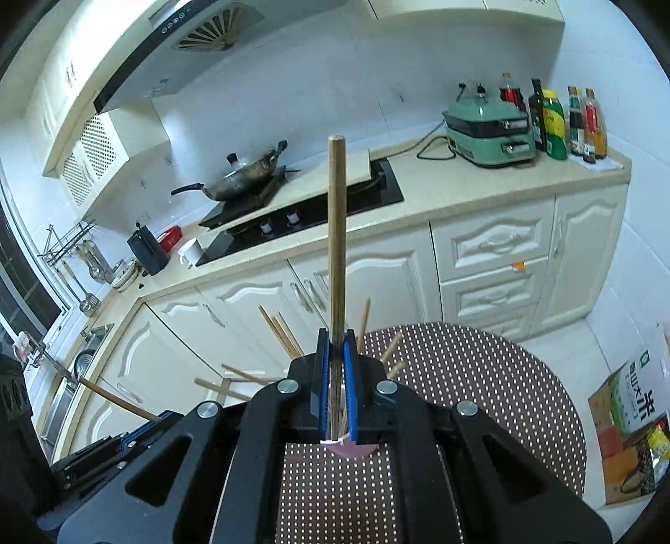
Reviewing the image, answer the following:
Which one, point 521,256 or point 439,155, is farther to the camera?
point 439,155

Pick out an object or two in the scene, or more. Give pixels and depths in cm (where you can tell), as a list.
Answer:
- brown dotted cloth (481,376): 32.5 cm
- pink cup (356,450): 27.2 cm
- rice bag (640,397)

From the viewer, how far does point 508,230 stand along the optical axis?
583 millimetres

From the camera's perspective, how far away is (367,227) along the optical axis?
61.9 cm

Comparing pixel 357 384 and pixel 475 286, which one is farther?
pixel 475 286

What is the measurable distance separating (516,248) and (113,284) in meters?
1.914

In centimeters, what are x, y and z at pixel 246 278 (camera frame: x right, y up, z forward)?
(-27.9, -1.8, 78.3)

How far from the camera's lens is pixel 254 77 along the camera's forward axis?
824mm

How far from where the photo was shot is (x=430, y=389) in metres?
0.345

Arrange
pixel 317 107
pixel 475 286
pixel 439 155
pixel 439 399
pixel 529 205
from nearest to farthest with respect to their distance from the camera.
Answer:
pixel 439 399 → pixel 529 205 → pixel 475 286 → pixel 439 155 → pixel 317 107

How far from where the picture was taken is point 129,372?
0.764 meters

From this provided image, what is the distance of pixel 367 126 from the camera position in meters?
0.949

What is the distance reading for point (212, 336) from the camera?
1.031 metres

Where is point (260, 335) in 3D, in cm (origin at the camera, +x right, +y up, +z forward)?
(-29.4, -24.9, 97.9)

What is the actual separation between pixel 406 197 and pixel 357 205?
0.142m

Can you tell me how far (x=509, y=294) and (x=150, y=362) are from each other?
1.464 meters

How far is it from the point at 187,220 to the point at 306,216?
3.148 ft

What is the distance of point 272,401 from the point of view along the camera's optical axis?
6.9 centimetres
